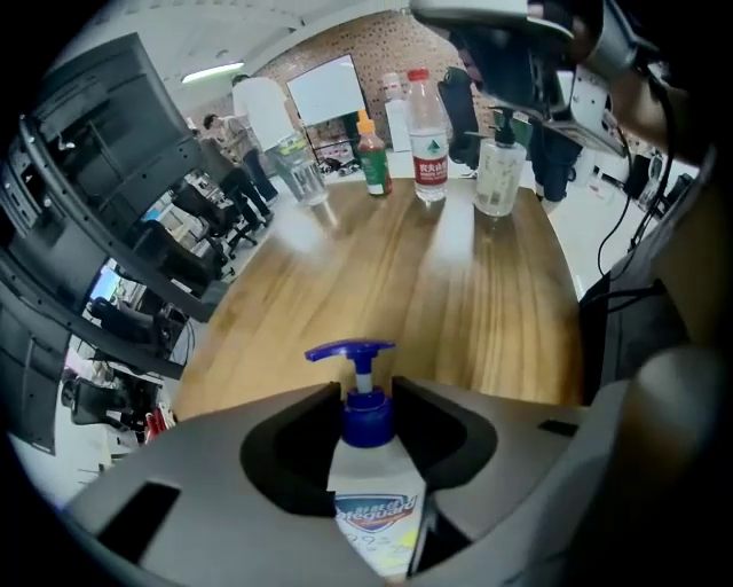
At what distance from the camera does the point at (206, 286) appear? A rough figure will do. Answer: Approximately 108 cm
Which is at a greater distance from the camera, the point at (454, 174) or the point at (213, 374)? Answer: The point at (454, 174)
How far does the camera sit from the point at (321, 315)? A rough figure will do. Answer: Approximately 24 cm
